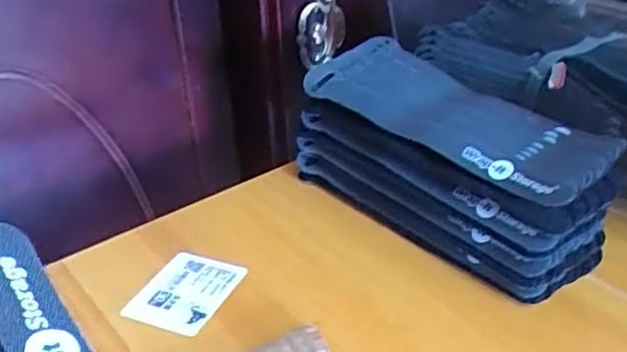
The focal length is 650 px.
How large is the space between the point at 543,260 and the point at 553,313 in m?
0.033

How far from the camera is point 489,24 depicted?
1.596 feet

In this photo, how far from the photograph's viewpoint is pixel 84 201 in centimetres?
53.8

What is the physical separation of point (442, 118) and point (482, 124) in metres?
0.024

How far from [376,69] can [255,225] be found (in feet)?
0.444

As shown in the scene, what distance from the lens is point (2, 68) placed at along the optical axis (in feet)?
1.517

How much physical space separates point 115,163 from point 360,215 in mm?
222

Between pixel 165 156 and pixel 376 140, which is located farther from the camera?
pixel 165 156

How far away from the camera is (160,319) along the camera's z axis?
14.27 inches

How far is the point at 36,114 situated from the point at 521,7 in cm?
37.5

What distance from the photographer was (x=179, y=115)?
1.879 ft

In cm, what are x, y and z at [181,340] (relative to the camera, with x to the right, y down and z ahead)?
(-7.0, 8.7, 34.6)

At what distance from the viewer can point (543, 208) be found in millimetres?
327

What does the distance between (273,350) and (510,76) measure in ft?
0.809

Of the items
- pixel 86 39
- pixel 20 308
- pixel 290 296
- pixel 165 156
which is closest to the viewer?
pixel 20 308

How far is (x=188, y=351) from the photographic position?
338 mm

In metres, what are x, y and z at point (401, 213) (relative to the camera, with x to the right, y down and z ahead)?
(0.056, 0.024, 0.416)

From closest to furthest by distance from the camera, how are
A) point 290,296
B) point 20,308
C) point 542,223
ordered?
point 20,308 < point 542,223 < point 290,296

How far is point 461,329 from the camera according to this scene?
344 millimetres

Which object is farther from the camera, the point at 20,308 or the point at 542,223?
the point at 542,223

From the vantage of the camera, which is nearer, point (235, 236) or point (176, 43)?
point (235, 236)

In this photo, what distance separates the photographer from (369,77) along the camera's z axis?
0.437 m

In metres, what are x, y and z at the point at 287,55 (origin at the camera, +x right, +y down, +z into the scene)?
(-0.023, -0.108, 0.577)
